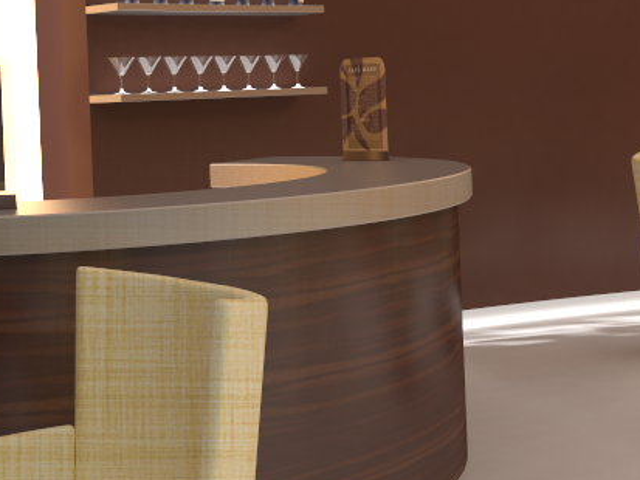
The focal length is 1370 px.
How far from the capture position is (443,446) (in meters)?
4.47

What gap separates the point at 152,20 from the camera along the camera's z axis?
671 cm

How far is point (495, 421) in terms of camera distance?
226 inches

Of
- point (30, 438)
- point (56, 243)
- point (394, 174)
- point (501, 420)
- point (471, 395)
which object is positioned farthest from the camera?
point (471, 395)

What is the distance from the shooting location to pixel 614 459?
510cm

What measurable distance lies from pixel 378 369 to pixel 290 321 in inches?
15.3

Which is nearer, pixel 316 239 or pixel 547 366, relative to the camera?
pixel 316 239

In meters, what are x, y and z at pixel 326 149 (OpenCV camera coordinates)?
(0.03, -0.49, 7.42)

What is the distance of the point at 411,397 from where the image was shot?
14.0ft

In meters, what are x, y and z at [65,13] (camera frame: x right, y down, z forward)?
(-1.22, -1.09, 6.56)

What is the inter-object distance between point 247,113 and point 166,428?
4238 millimetres

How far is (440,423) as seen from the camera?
4.45 metres

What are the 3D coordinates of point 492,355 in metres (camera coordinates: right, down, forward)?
(0.88, 0.59, 7.12)

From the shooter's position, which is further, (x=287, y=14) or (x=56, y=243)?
(x=287, y=14)

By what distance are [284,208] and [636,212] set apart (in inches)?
197

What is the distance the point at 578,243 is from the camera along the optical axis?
8223 millimetres

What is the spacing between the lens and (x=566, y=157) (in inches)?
321

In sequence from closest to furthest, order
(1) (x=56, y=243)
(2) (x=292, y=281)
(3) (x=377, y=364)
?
(1) (x=56, y=243) < (2) (x=292, y=281) < (3) (x=377, y=364)

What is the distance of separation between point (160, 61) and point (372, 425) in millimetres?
3154

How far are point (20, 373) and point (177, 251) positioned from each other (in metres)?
0.51

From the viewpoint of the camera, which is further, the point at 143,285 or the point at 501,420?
the point at 501,420

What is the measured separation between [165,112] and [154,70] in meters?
0.22

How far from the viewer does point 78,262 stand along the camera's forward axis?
3.61 metres
